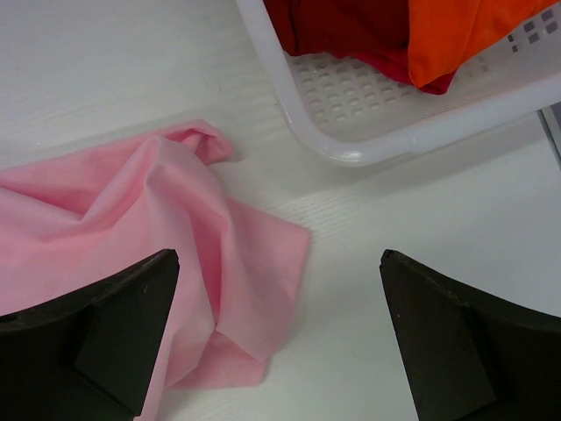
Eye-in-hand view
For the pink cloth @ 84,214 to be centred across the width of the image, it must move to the right.
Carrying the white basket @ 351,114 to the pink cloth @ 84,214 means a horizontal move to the left in the frame.
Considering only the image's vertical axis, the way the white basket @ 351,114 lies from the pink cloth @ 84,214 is up.
